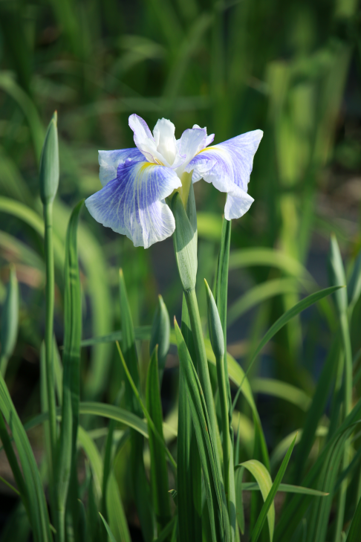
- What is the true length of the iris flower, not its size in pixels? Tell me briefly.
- That's around 11.5 centimetres.
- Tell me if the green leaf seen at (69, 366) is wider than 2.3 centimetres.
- no
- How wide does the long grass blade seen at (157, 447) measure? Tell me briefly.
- Maybe 1.2 centimetres.
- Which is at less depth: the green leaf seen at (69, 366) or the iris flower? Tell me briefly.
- The iris flower is closer.
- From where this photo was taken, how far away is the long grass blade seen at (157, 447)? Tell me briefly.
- It's roughly 49.6 centimetres from the lens.
